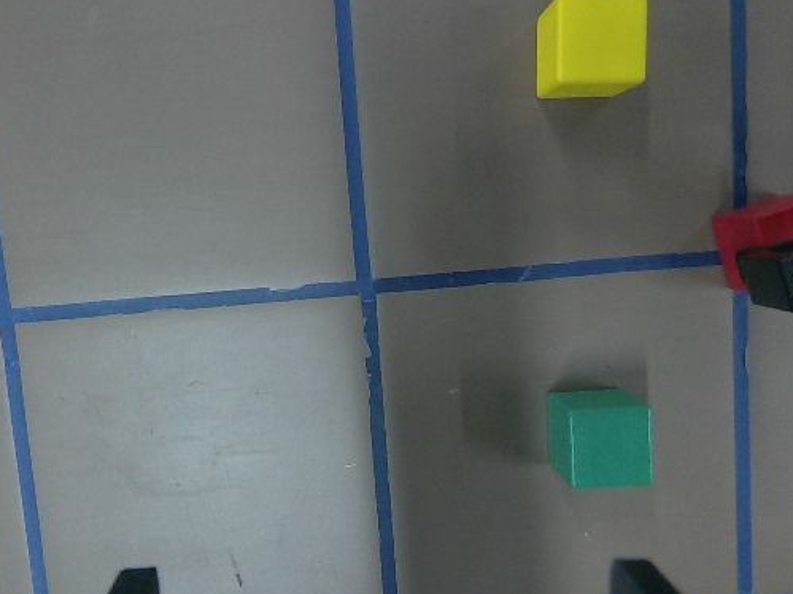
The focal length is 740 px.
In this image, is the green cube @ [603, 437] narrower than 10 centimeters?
Yep.
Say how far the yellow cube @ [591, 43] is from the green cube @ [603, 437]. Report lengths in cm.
roughly 23.0 centimeters
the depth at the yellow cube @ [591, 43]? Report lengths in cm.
It's about 41.4 centimeters away.
